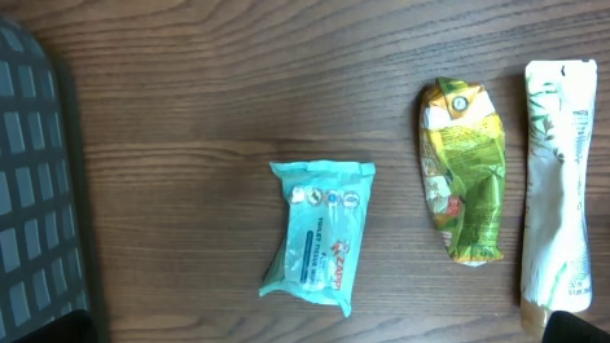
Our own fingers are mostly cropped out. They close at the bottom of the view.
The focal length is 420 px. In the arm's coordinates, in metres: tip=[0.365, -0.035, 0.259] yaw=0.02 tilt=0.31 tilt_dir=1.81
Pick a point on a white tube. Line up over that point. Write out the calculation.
White tube: at (557, 282)
Where the gripper would land: (332, 181)
Offset right in the image: about 0.168 m
Offset up in the image: about -0.068 m
Image right, in the arm's axes = (cos(yaw), sin(yaw)) = (cos(0.02), sin(0.02)) = (1.000, 0.020)
Image up, in the arm's axes = (-sin(yaw), cos(yaw)) = (-0.020, 1.000)
Move = offset right * image right + offset up * image up = 0.168 * (1.000, 0.020) + (-0.068) * (-0.020, 1.000) = (0.169, -0.065) m
New position = tip + move = (0.365, -0.035) + (0.169, -0.065) = (0.534, -0.100) m
Distance to move = sqrt(0.169^2 + (-0.065)^2) = 0.181 m
Already lined up (within 0.02 m)? 0.181 >= 0.02, so no
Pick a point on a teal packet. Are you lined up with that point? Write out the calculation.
Teal packet: at (327, 185)
Where the gripper would land: (332, 181)
Offset right in the image: about -0.005 m
Offset up in the image: about -0.003 m
Image right, in the arm's axes = (cos(yaw), sin(yaw)) = (cos(0.02), sin(0.02)) = (1.000, 0.020)
Image up, in the arm's axes = (-sin(yaw), cos(yaw)) = (-0.020, 1.000)
Move = offset right * image right + offset up * image up = -0.005 * (1.000, 0.020) + (-0.003) * (-0.020, 1.000) = (-0.005, -0.003) m
New position = tip + move = (0.365, -0.035) + (-0.005, -0.003) = (0.360, -0.038) m
Distance to move = sqrt((-0.005)^2 + (-0.003)^2) = 0.006 m
Lined up (within 0.02 m)? 0.006 < 0.02, so yes
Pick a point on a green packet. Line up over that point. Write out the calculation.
Green packet: at (461, 128)
Where the gripper would land: (332, 181)
Offset right in the image: about 0.089 m
Offset up in the image: about 0.044 m
Image right, in the arm's axes = (cos(yaw), sin(yaw)) = (cos(0.02), sin(0.02)) = (1.000, 0.020)
Image up, in the arm's axes = (-sin(yaw), cos(yaw)) = (-0.020, 1.000)
Move = offset right * image right + offset up * image up = 0.089 * (1.000, 0.020) + 0.044 * (-0.020, 1.000) = (0.088, 0.046) m
New position = tip + move = (0.365, -0.035) + (0.088, 0.046) = (0.453, 0.011) m
Distance to move = sqrt(0.088^2 + 0.046^2) = 0.099 m
Already lined up (within 0.02 m)? 0.099 >= 0.02, so no
